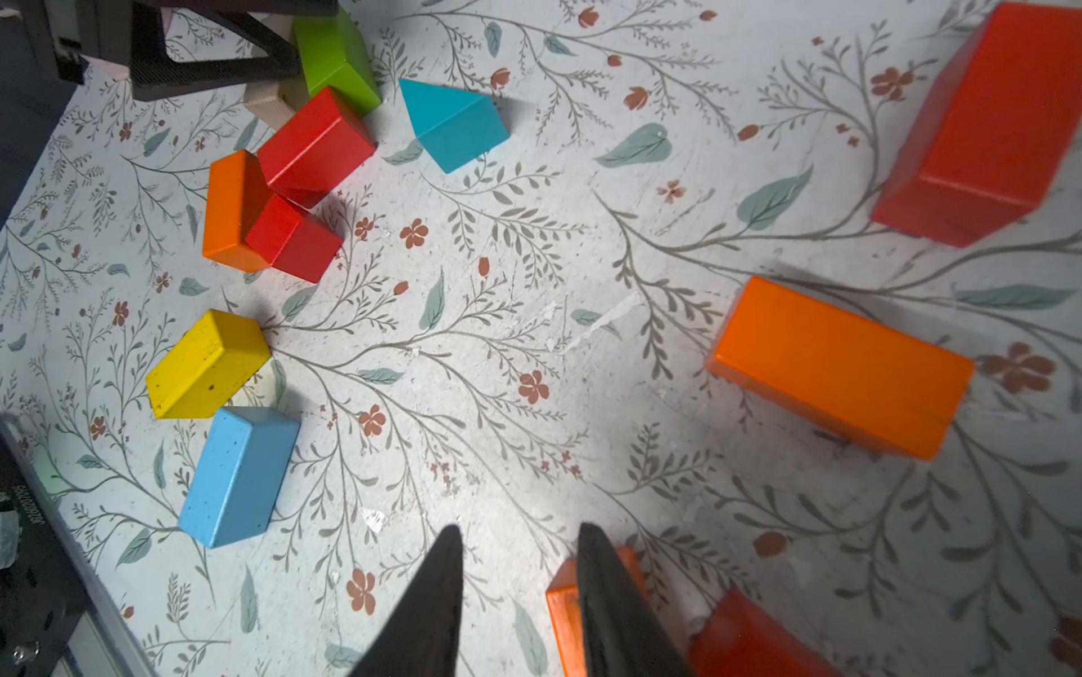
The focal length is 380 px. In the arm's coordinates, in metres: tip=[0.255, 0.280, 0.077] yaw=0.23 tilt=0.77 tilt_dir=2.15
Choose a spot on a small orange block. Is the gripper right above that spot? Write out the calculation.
Small orange block: at (558, 616)
Where the gripper would land: (576, 505)
Gap right in the picture ≈ -0.002 m
Gap up in the picture ≈ -0.028 m
Picture right, in the arm's axes = (cos(yaw), sin(yaw)) = (cos(0.23), sin(0.23)) = (0.974, 0.228)
Picture up, in the arm's axes = (-sin(yaw), cos(yaw)) = (-0.228, 0.974)
Move = gap right * picture right + gap up * picture up = -0.002 * (0.974, 0.228) + (-0.028) * (-0.228, 0.974) = (0.004, -0.028) m
Target = tip + move = (0.255, 0.280) + (0.004, -0.028) = (0.259, 0.252) m
Length of the move = sqrt(0.004^2 + (-0.028)^2) = 0.028 m
Lined up (within 0.02 m)? 0.028 >= 0.02, so no
